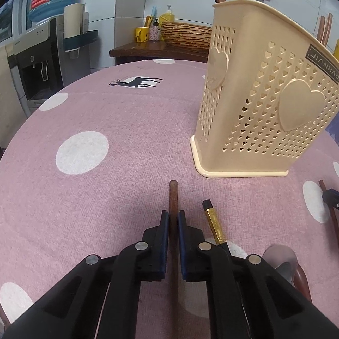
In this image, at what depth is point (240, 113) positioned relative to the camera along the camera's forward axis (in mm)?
99

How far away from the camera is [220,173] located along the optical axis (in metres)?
0.157

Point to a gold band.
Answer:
(214,224)

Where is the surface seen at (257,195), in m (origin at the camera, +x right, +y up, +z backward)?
(0.094, -0.028, -0.150)

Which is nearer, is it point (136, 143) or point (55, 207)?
point (55, 207)

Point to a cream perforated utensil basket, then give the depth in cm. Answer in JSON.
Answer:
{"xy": [267, 110], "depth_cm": 9.4}

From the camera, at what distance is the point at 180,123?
0.690 ft

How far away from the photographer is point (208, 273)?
0.061 m

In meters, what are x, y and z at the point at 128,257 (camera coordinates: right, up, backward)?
(-0.019, -0.041, -0.066)

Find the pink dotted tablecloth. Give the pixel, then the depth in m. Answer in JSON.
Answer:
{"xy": [89, 187], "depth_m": 0.140}

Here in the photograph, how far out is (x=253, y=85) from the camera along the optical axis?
7.9cm

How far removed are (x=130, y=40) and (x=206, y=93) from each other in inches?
37.23

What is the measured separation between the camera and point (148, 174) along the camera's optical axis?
0.156 metres

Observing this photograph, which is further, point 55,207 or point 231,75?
point 55,207

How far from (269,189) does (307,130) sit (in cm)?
8.1

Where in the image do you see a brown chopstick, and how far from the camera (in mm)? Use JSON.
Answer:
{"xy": [173, 193], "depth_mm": 145}

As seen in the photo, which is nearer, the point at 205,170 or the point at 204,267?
the point at 204,267

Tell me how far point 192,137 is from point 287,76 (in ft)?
0.429

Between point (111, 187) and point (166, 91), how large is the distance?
210mm

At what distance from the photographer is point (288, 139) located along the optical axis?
12.1cm

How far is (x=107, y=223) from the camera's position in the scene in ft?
0.400
